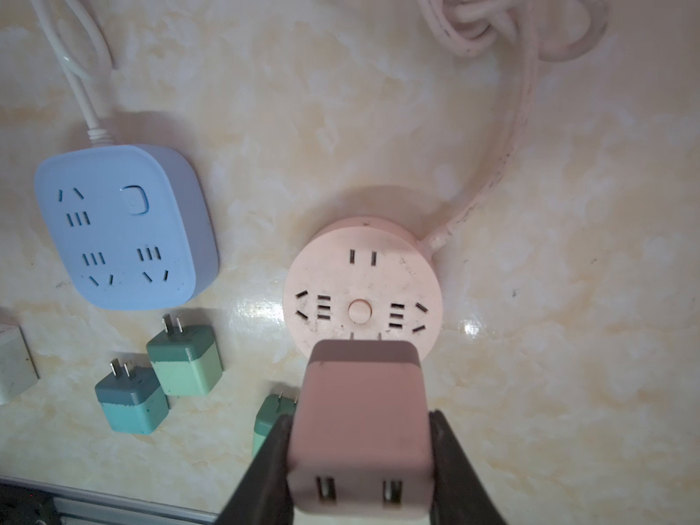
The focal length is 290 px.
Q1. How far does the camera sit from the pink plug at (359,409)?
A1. Approximately 8.6 cm.

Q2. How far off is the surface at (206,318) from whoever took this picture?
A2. Approximately 23.6 cm.

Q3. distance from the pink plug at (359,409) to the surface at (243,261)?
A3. Approximately 15.8 cm.

